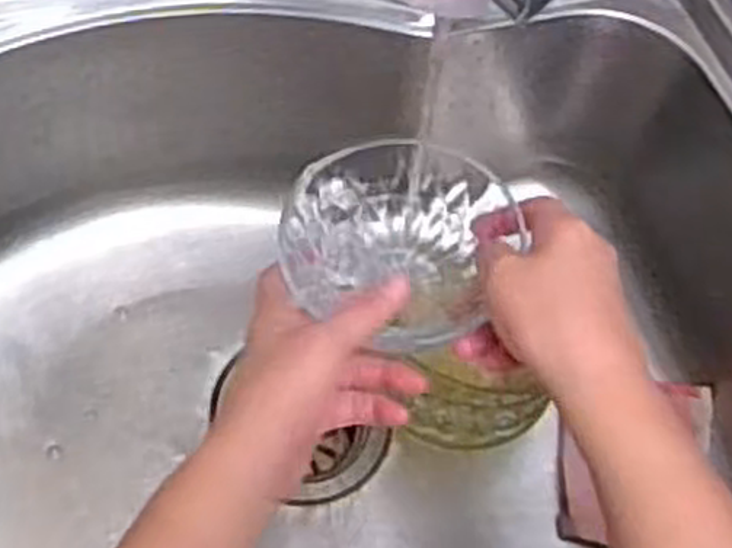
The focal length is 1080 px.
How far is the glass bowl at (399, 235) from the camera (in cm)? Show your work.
Edge pixels: (276, 235), (522, 235)
Actual span ≈ 13.0 cm
Apparent span = 522 − 276 = 246 px
Distance from the camera = focal length × actual span ÷ apparent span = 1080 × 13.0 ÷ 246 = 57.1 cm
